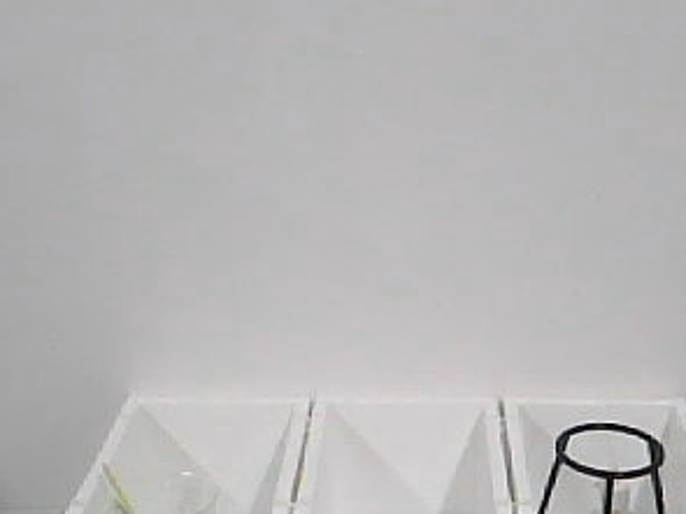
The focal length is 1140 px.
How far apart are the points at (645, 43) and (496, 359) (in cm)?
27.4
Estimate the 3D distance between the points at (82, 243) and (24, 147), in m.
0.084
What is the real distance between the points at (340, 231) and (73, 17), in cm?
25.2
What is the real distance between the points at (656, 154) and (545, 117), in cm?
9.1
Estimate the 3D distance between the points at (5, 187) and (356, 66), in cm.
29.4
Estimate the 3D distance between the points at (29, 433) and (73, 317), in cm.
12.1
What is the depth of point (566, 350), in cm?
94.7
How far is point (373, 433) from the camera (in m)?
0.967
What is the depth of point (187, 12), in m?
0.842
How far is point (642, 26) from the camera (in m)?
0.846
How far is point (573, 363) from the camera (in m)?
0.951
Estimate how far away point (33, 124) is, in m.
0.880
